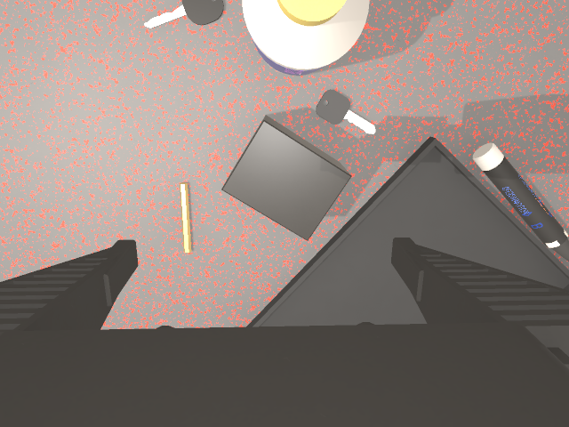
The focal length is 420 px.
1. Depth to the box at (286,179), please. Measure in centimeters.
Approximately 27.1 cm.
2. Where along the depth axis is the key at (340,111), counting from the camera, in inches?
Approximately 12.3 in.
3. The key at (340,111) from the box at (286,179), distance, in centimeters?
Approximately 7.9 cm.
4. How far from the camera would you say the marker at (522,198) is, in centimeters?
Approximately 31.9 cm.
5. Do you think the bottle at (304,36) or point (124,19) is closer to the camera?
The bottle at (304,36).
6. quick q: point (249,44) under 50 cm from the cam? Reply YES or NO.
YES.
